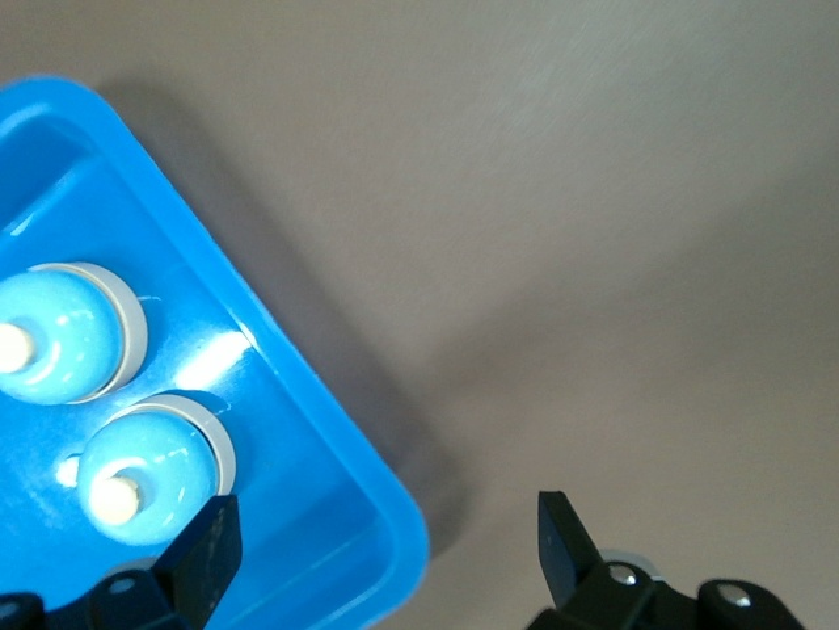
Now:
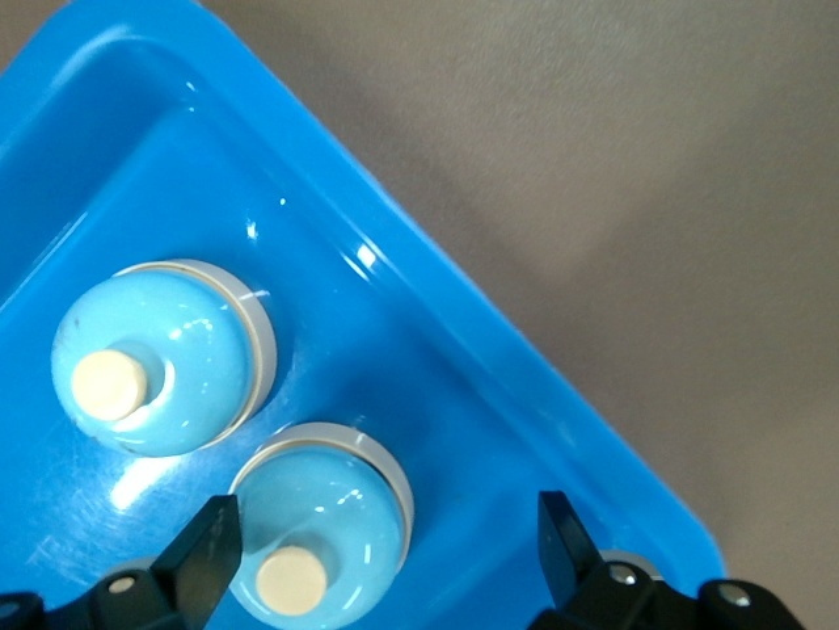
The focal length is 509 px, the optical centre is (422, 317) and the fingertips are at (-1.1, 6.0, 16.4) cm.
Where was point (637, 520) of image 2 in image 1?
[383, 512]
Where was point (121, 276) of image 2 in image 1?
[35, 271]
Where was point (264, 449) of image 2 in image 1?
[127, 409]
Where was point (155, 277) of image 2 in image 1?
[58, 276]
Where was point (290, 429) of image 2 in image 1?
[152, 397]
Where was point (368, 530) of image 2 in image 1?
[186, 477]
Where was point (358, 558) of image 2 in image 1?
[174, 495]
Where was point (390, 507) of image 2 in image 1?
[209, 465]
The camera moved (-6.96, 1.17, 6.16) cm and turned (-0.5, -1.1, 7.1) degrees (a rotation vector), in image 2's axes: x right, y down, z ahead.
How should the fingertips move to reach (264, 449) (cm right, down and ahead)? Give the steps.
Same point in image 1: (127, 409)
Lens distortion: small
Corrected for the turn = (127, 409) rotated by (0.5, 1.1, -7.1) degrees = (154, 438)
Disparity in x = 154 - 264 = -110 px
Pixels from centre = 154 - 422 = -268 px
Depth = (focal length × move right - pixels from centre × move ahead) / disparity = (509 × (-6.96) - (-268) × 6.16) / (-110) = (-3542.64 - (-1650.88)) / (-110) = -1891.76 / (-110) = 17.2 cm
Right of the camera = (x - centre x) × depth / focal length = (264 - 422) × 17.2 / 509 = -5.3 cm
Down from the camera = (y - centre y) × depth / focal length = (449 - 317) × 17.2 / 509 = 4.5 cm
Offset = (right, down, depth) - fingertips = (-5.3, 4.5, 17.2) - (-1.1, 6.0, 16.4) = (-4.2, -1.5, 0.8) cm
Between the fingers? maybe
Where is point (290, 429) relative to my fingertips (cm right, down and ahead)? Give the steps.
Same point in image 1: (152, 397)
Lens distortion: small
Corrected for the turn = (152, 397) rotated by (0.5, 1.1, -7.1) degrees = (176, 423)
Disparity in x = 176 - 290 = -114 px
Pixels from centre = 176 - 422 = -246 px
Depth = (focal length × move right - pixels from centre × move ahead) / disparity = (509 × (-6.96) - (-246) × 6.16) / (-114) = (-3542.64 - (-1515.36)) / (-114) = -2027.28 / (-114) = 17.8 cm
Right of the camera = (x - centre x) × depth / focal length = (290 - 422) × 17.8 / 509 = -4.6 cm
Down from the camera = (y - centre y) × depth / focal length = (429 - 317) × 17.8 / 509 = 3.9 cm
Offset = (right, down, depth) - fingertips = (-4.6, 3.9, 17.8) - (-1.1, 6.0, 16.4) = (-3.5, -2.1, 1.4) cm
Between the fingers? no
